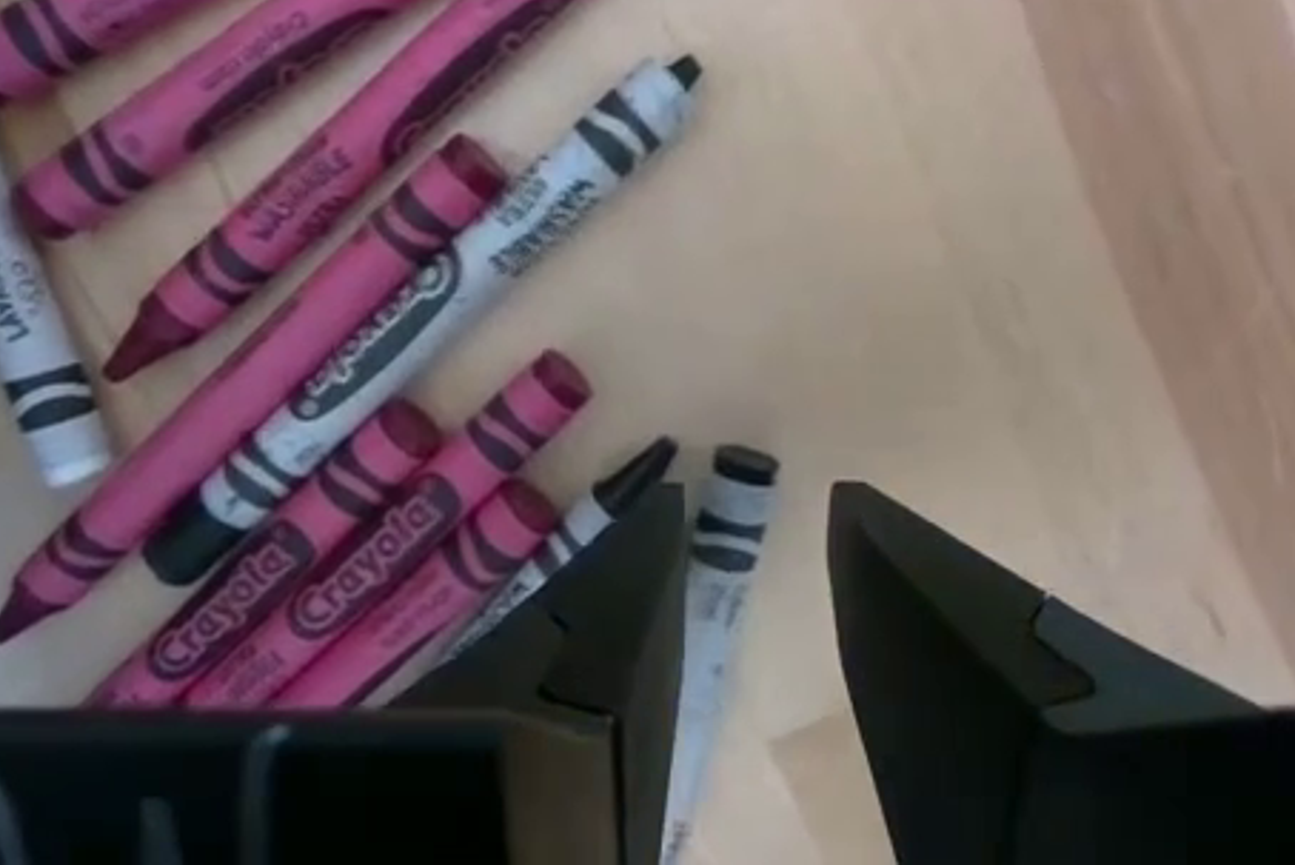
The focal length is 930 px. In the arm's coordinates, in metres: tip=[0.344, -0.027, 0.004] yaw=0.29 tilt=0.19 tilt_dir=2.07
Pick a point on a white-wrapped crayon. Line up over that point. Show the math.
White-wrapped crayon: pixel (705, 623)
Where the gripper would land: (769, 502)
Offset right in the picture ≈ -0.008 m
Offset up in the picture ≈ -0.016 m
Picture right, in the arm's axes = (cos(yaw), sin(yaw)) = (cos(0.29), sin(0.29)) = (0.958, 0.286)
Picture up, in the arm's axes = (-sin(yaw), cos(yaw)) = (-0.286, 0.958)
Move = offset right × picture right + offset up × picture up = -0.008 × (0.958, 0.286) + (-0.016) × (-0.286, 0.958) = (-0.003, -0.018) m
New position = tip + move = (0.344, -0.027) + (-0.003, -0.018) = (0.341, -0.045) m
Distance to move = √((-0.003)² + (-0.018)²) = 0.018 m
Already lined up (within 0.02 m)? 0.018 < 0.02, so yes
